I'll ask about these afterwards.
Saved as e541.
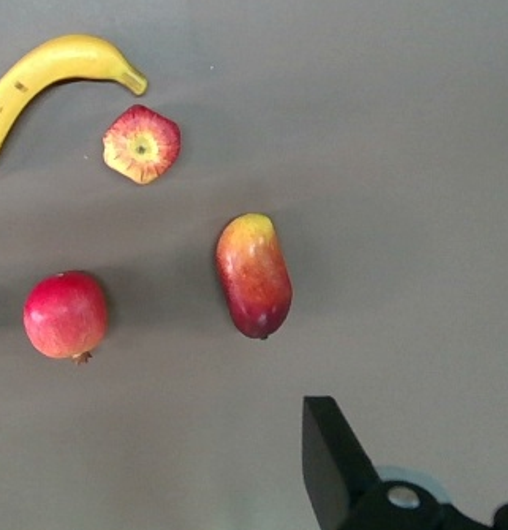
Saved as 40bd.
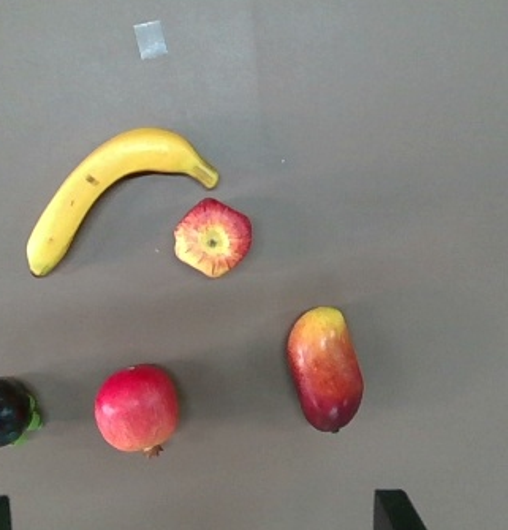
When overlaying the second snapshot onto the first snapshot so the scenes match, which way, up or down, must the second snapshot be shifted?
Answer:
Up
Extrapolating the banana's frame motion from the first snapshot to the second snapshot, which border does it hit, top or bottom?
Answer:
Bottom
